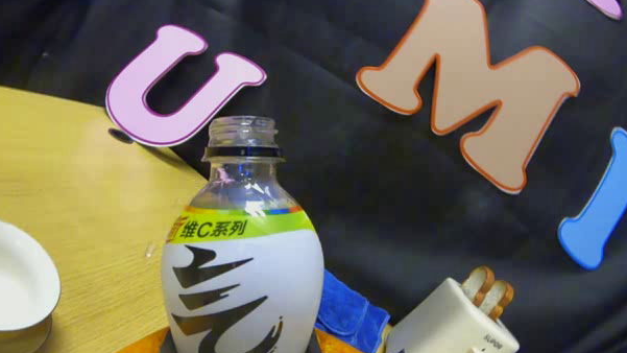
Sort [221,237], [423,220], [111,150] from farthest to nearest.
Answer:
[423,220] → [111,150] → [221,237]

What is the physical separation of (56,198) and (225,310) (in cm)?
32.2

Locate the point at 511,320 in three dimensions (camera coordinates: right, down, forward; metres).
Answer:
(0.417, 0.310, 0.529)

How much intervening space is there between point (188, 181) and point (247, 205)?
1.799 feet

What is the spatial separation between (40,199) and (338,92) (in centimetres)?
53.3

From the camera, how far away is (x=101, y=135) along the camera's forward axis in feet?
1.801

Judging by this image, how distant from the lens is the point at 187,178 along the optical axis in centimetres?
62.2

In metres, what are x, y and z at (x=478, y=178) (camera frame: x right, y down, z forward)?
(0.307, 0.000, 0.566)

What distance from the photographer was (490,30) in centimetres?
54.6

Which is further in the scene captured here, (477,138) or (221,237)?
(477,138)

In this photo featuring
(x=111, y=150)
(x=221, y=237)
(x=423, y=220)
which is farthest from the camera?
(x=423, y=220)

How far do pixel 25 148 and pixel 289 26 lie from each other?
0.547 metres

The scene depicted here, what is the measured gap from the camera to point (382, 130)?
0.618m

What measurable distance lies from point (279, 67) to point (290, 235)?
600 mm

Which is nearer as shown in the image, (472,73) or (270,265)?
(270,265)

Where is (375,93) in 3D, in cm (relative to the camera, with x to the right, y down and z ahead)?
(12.0, -17.5, 60.7)

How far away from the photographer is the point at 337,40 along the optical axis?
23.94 inches

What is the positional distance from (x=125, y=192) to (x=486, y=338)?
20.81 inches

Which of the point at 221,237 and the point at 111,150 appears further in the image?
the point at 111,150

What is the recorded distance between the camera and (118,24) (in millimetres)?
661

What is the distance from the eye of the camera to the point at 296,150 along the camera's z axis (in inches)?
25.64

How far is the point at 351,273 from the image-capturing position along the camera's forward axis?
2.066 feet

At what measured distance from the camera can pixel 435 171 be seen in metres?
0.591
